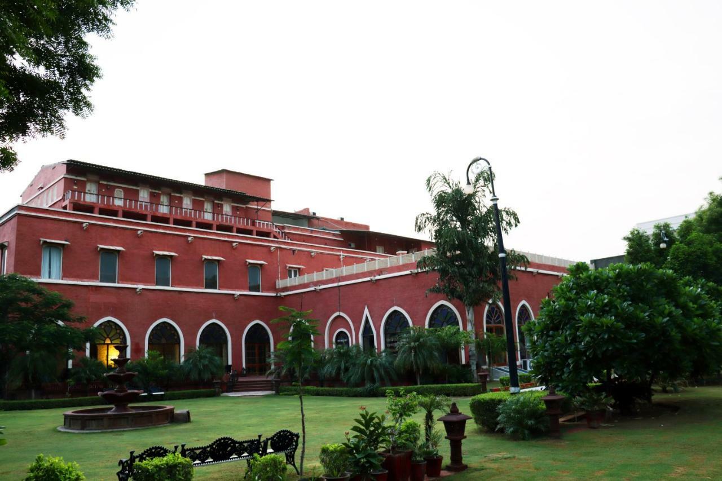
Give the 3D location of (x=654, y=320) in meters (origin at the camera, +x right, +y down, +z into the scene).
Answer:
(5.44, 1.49, 10.50)

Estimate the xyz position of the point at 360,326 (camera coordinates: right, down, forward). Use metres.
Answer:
(-0.01, 3.94, 25.84)

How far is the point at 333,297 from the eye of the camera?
2742cm

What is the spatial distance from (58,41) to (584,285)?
1030 cm

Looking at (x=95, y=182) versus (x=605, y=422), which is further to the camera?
(x=95, y=182)

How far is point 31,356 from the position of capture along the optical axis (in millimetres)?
19391

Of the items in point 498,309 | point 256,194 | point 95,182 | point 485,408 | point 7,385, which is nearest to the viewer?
point 485,408

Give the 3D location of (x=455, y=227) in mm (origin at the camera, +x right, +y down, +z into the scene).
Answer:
(3343, -459, 20031)

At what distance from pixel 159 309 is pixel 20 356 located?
6.94m

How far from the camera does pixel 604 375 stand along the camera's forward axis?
446 inches

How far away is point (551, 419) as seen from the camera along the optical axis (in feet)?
32.1

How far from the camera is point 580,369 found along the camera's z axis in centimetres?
1080

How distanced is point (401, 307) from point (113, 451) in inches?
601

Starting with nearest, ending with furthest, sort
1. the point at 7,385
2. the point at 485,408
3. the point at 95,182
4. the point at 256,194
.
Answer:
the point at 485,408, the point at 7,385, the point at 95,182, the point at 256,194

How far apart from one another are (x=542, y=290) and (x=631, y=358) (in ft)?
50.8

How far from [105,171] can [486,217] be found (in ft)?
61.7

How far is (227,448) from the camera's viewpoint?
289 inches

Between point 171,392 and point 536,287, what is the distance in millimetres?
16074

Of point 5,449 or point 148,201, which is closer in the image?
point 5,449

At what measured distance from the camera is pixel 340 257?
1383 inches

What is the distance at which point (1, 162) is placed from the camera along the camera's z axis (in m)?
6.36

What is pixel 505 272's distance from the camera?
452 inches

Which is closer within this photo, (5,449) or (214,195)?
(5,449)
